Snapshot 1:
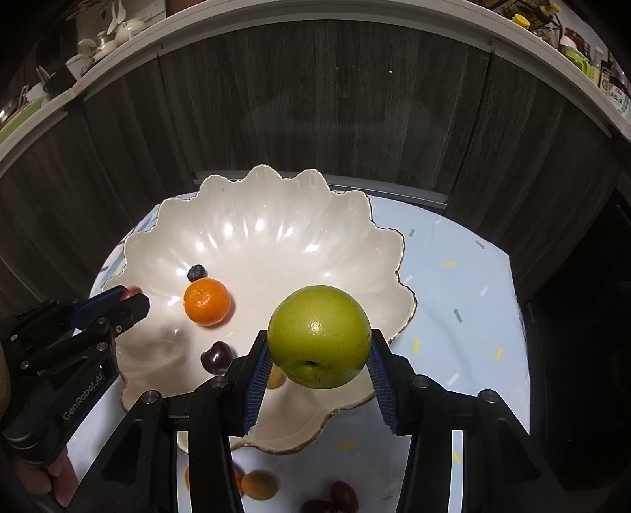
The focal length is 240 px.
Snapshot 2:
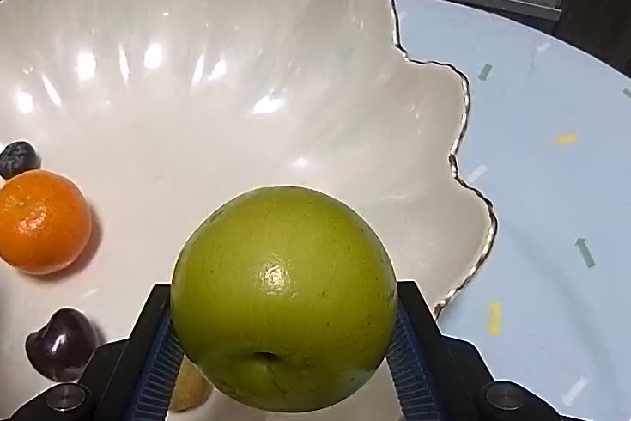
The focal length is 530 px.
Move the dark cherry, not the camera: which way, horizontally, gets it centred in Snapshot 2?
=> right
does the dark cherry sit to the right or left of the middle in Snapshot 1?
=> left
